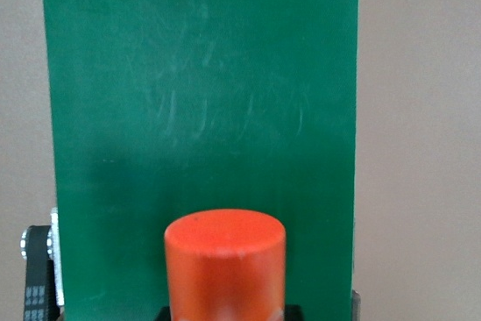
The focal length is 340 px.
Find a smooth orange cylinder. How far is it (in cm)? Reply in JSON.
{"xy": [224, 253], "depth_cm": 12.2}
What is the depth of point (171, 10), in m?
0.15
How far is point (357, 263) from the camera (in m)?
0.27
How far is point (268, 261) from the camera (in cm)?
12.7
